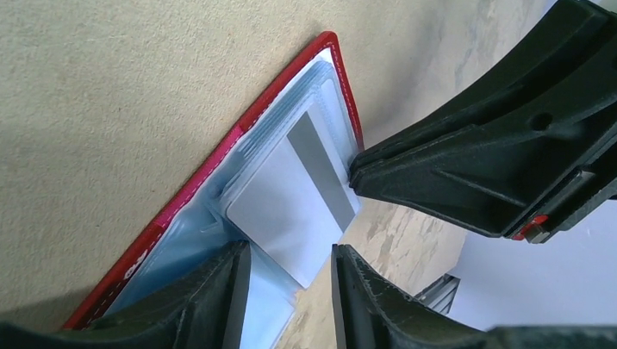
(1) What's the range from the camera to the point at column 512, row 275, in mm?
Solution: 652mm.
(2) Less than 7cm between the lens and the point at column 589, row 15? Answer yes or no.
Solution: No.
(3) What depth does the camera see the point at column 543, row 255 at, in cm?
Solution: 62.4cm.
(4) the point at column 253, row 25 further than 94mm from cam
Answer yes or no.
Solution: Yes.
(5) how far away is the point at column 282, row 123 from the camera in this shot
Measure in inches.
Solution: 5.4in.
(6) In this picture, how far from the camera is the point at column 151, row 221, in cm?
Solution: 11.7cm.
